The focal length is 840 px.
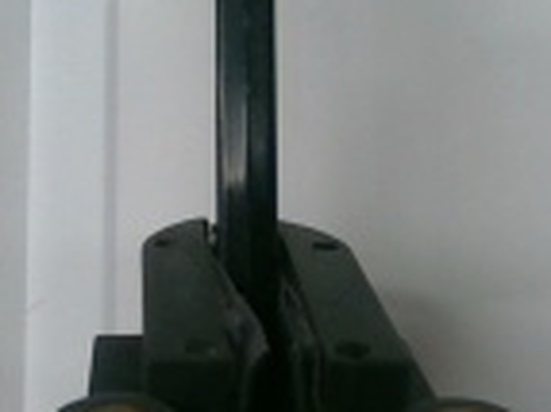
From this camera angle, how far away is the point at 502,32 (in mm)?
183

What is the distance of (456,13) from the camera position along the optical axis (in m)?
0.188

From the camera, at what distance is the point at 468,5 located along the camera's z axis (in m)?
0.187

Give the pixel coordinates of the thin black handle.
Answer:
[240,28]

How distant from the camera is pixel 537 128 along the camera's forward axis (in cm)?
17.8

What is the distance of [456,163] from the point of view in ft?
0.607

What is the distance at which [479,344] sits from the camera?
0.587 feet

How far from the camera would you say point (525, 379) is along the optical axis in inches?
6.84

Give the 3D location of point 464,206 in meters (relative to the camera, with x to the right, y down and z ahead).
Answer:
(0.039, 0.000, 0.183)

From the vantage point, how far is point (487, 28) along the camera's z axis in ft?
0.605
